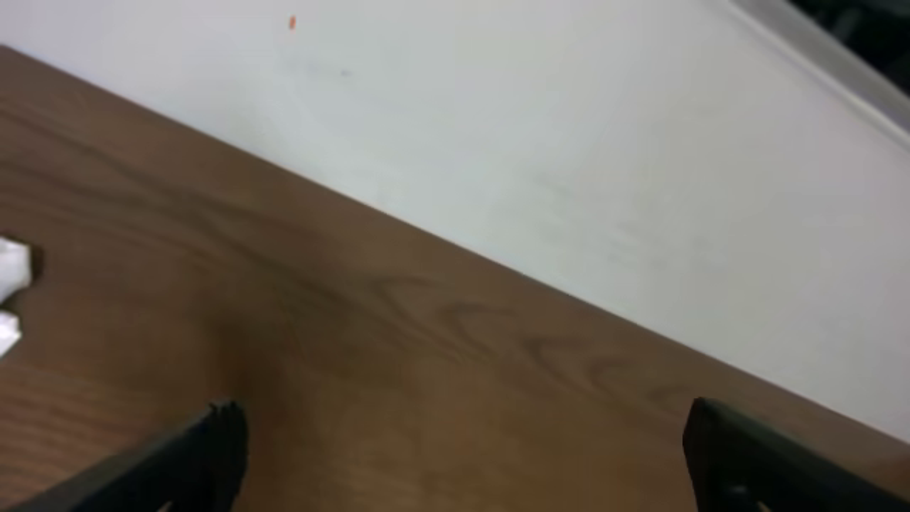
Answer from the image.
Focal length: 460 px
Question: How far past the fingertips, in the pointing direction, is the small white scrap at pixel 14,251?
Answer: 223 mm

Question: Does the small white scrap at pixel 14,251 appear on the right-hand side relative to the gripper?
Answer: no

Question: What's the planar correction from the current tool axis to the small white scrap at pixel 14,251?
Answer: 316 mm to the left and 67 mm down

